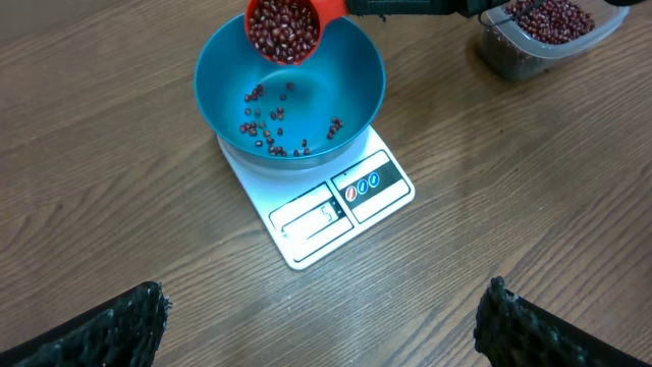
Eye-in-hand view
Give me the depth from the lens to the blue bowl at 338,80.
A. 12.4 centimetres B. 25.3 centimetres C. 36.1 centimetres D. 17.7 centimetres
C
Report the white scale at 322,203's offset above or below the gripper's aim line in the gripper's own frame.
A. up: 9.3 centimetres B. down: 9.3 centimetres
B
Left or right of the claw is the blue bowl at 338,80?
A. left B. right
B
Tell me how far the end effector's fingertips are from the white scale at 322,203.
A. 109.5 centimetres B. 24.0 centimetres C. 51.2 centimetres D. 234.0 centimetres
B
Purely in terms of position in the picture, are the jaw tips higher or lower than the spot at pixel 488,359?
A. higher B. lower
A
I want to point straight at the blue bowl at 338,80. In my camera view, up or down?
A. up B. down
A
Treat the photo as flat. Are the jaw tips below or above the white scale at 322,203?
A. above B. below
B
